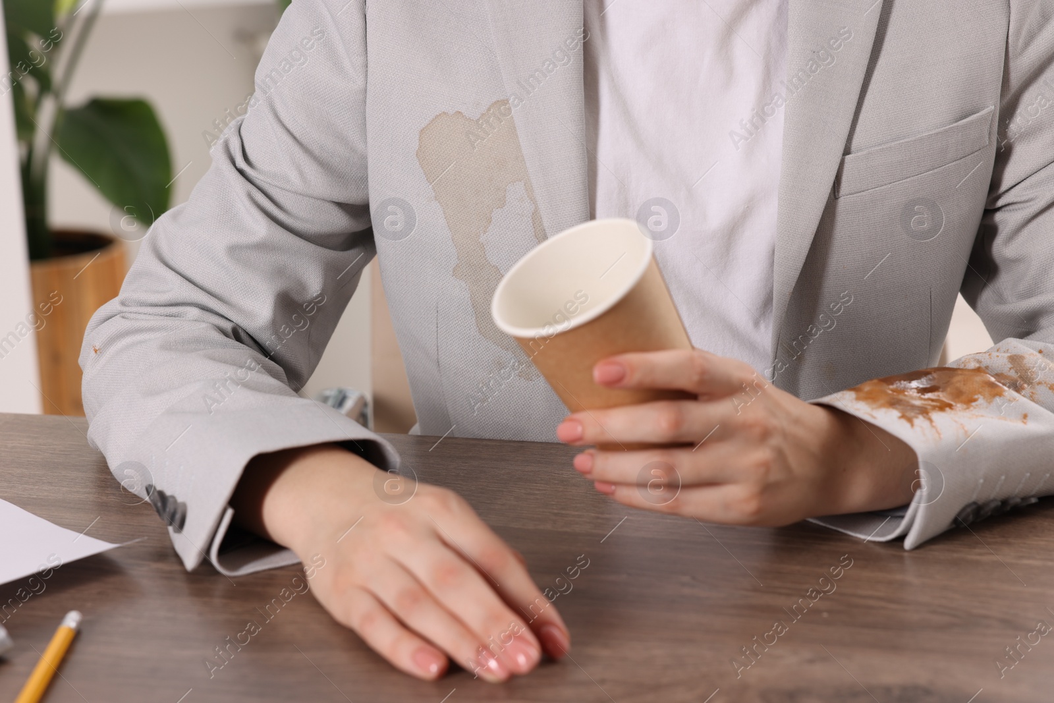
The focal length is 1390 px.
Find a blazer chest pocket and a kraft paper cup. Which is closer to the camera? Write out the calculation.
Blazer chest pocket: at (913, 154), depth ≈ 79.4 cm
Kraft paper cup: at (589, 310), depth ≈ 58.7 cm
Compare the depths: 58.7 < 79.4
Closer to the camera: kraft paper cup
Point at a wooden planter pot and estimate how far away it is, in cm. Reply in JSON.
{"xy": [72, 308], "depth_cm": 163.9}
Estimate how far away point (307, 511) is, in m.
0.61
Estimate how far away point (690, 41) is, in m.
0.82
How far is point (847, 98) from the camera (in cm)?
77.6
